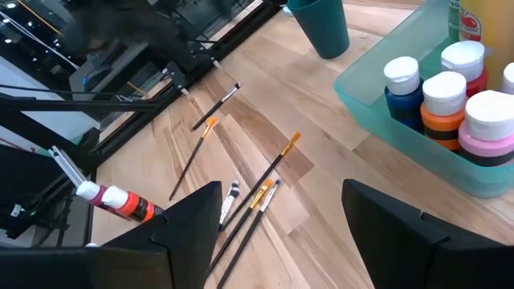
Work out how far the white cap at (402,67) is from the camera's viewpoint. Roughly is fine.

0.22 meters.

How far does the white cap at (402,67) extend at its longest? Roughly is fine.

0.03 meters.

